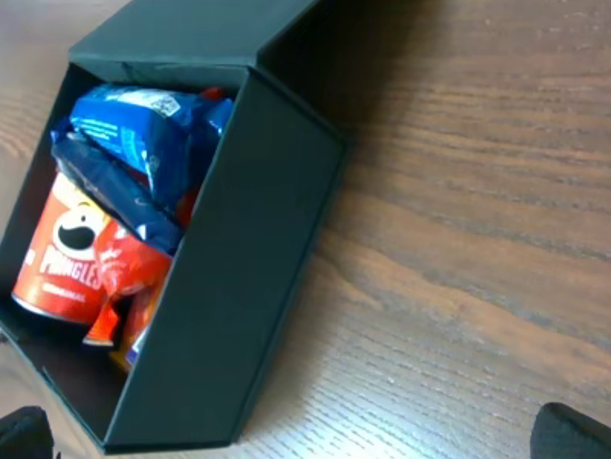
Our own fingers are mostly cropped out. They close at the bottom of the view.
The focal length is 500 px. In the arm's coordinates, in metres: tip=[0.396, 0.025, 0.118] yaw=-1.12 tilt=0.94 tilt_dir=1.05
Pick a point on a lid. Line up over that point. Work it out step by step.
Lid: pixel (202, 28)
Spot straight below the gripper: (490, 433)
Gap right in the picture ≈ -0.103 m
Gap up in the picture ≈ 0.199 m
Picture right, in the arm's axes = (cos(yaw), sin(yaw)) = (cos(-1.12), sin(-1.12)) = (0.436, -0.900)
Picture up, in the arm's axes = (-sin(yaw), cos(yaw)) = (0.900, 0.436)
Move = gap right × picture right + gap up × picture up = -0.103 × (0.436, -0.900) + 0.199 × (0.900, 0.436) = (0.134, 0.179) m
Goal = tip + move = (0.396, 0.025) + (0.134, 0.179) = (0.530, 0.204) m
Length of the move = √(0.134² + 0.179²) = 0.224 m
Lined up to begin with (within 0.02 m)? 0.224 ≥ 0.02, so no
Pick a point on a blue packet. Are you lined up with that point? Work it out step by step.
Blue packet: pixel (96, 173)
Spot straight below the gripper: (490, 433)
Gap right in the picture ≈ -0.157 m
Gap up in the picture ≈ 0.125 m
Picture right, in the arm's axes = (cos(yaw), sin(yaw)) = (cos(-1.12), sin(-1.12)) = (0.436, -0.900)
Picture up, in the arm's axes = (-sin(yaw), cos(yaw)) = (0.900, 0.436)
Move = gap right × picture right + gap up × picture up = -0.157 × (0.436, -0.900) + 0.125 × (0.900, 0.436) = (0.044, 0.196) m
Goal = tip + move = (0.396, 0.025) + (0.044, 0.196) = (0.440, 0.221) m
Length of the move = √(0.044² + 0.196²) = 0.201 m
Lined up (within 0.02 m)? 0.201 ≥ 0.02, so no
